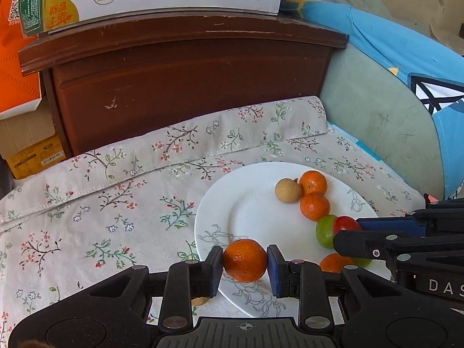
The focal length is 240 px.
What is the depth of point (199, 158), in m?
0.311
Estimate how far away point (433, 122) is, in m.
0.287
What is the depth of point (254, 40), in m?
0.284
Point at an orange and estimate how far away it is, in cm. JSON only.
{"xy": [243, 256], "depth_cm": 14.2}
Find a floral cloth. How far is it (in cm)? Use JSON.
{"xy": [118, 206], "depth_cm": 23.8}
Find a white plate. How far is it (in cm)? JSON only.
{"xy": [240, 206], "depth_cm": 25.3}
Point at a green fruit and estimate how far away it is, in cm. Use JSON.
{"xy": [323, 227], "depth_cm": 22.3}
